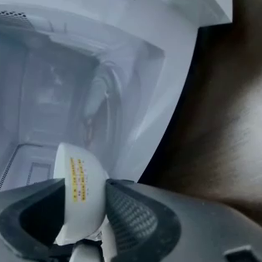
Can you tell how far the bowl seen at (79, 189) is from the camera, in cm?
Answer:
It's 9.3 cm away.
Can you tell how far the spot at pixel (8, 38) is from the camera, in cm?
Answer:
It's 9.5 cm away.
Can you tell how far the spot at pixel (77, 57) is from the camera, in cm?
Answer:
It's 26.2 cm away.
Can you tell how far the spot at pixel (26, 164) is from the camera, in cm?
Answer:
It's 24.9 cm away.
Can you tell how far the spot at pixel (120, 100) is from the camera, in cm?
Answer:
It's 14.1 cm away.
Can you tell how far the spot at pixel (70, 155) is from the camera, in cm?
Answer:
It's 10.1 cm away.
